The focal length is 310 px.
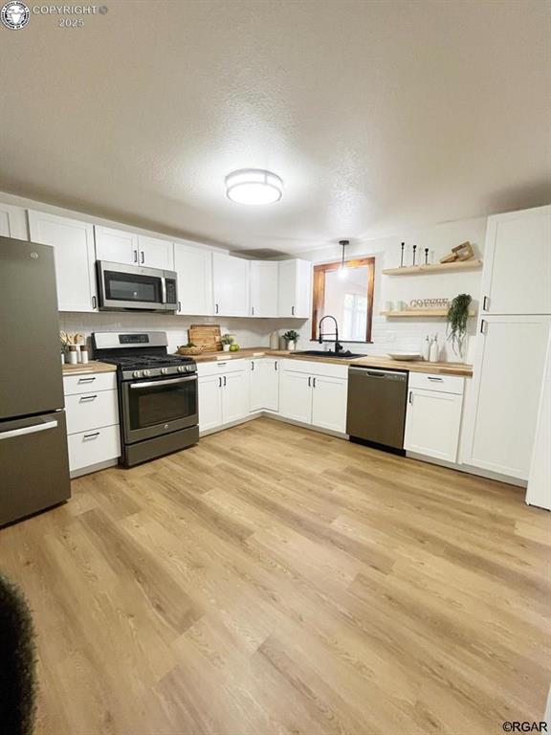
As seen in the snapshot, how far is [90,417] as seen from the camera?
8.62 feet

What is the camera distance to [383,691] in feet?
3.77

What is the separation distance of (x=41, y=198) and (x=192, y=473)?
2.78 m

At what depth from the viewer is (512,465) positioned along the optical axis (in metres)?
2.59

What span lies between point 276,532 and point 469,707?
3.77 ft

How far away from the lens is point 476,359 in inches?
106

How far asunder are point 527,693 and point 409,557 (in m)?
0.69

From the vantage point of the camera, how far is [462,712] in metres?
1.09

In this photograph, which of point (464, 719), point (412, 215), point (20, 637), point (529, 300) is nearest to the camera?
point (20, 637)

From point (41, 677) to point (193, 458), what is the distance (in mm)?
1937

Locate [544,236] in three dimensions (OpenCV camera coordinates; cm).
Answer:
(204, -99, 234)

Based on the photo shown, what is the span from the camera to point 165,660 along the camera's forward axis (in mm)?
1243

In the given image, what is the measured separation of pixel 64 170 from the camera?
2.21 meters

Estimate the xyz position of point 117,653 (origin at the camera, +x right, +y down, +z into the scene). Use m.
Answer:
(-0.65, 1.17, 1.27)

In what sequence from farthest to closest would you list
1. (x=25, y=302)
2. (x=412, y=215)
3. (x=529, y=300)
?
1. (x=412, y=215)
2. (x=529, y=300)
3. (x=25, y=302)

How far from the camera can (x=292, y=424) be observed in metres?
4.20

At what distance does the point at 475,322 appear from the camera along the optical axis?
3152 mm

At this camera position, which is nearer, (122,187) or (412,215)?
(122,187)

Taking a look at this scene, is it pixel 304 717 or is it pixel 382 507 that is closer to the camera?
pixel 304 717

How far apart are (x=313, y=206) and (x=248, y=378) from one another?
218 cm

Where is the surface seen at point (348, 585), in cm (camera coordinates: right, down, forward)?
(38, 114, 162)

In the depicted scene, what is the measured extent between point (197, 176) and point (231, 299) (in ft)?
6.42

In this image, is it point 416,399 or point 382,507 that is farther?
point 416,399
